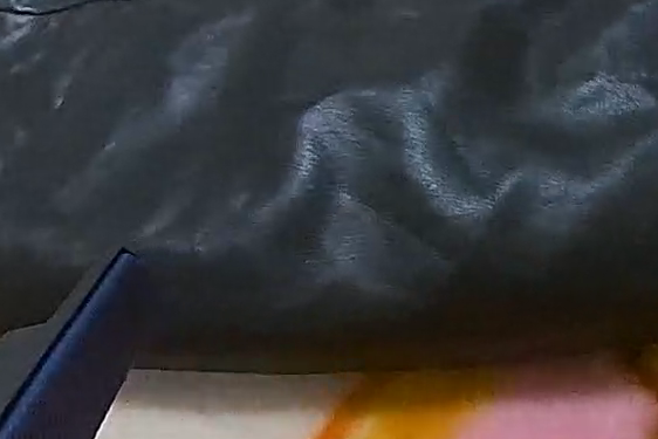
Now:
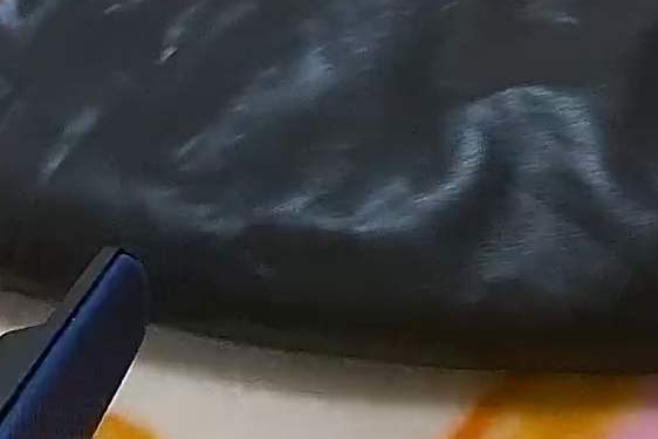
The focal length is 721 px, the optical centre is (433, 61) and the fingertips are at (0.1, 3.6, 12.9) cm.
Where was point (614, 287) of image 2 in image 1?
[437, 282]
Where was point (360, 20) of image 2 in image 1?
[218, 45]
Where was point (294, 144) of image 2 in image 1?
[153, 173]
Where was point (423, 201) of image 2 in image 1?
[259, 213]
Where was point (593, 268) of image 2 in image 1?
[415, 265]
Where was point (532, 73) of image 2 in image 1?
[365, 73]
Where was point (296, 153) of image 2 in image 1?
[154, 182]
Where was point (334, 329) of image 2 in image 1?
[193, 346]
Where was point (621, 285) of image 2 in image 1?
[444, 279]
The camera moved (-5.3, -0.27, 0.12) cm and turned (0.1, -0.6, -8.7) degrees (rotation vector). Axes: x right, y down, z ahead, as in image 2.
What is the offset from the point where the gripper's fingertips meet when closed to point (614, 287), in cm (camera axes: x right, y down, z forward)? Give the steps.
Match in image 1: (437, 282)
Lens distortion: noticeable, but triangulation still works here
With the camera's turn undone = (437, 282) rotated by (-0.1, 0.6, 8.7) degrees = (411, 282)
Disparity in x = 411 - 614 = -203 px
Pixels from centre = 411 - 433 = -22 px
Depth = (focal length × move right - pixels from centre × move ahead) / disparity = (721 × (-5.3) - (-22) × 0.12) / (-203) = (-3821.3 - (-2.64)) / (-203) = -3818.66 / (-203) = 18.8 cm
Right of the camera ≈ 5.0 cm
Down from the camera ≈ 6.2 cm
From the fingertips = (right, down, depth) - fingertips = (5.0, 6.2, 18.8) - (0.1, 3.6, 12.9) = (4.9, 2.6, 5.9) cm
Would the fingertips close on that exact spot? no
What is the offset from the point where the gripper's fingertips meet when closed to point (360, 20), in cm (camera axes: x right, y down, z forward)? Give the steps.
Match in image 1: (218, 45)
Lens distortion: small
With the camera's turn undone = (218, 45) rotated by (-0.1, 0.6, 8.7) degrees = (231, 15)
Disparity in x = 231 - 360 = -129 px
Pixels from centre = 231 - 433 = -202 px
Depth = (focal length × move right - pixels from centre × move ahead) / disparity = (721 × (-5.3) - (-202) × 0.12) / (-129) = (-3821.3 - (-24.24)) / (-129) = -3797.06 / (-129) = 29.4 cm
Right of the camera = (x - centre x) × depth / focal length = (360 - 433) × 29.4 / 721 = -3.0 cm
Down from the camera = (y - centre y) × depth / focal length = (20 - 61) × 29.4 / 721 = -1.7 cm
From the fingertips = (right, down, depth) - fingertips = (-3.0, -1.7, 29.4) - (0.1, 3.6, 12.9) = (-3.1, -5.3, 16.5) cm
Would the fingertips close on that exact spot? no
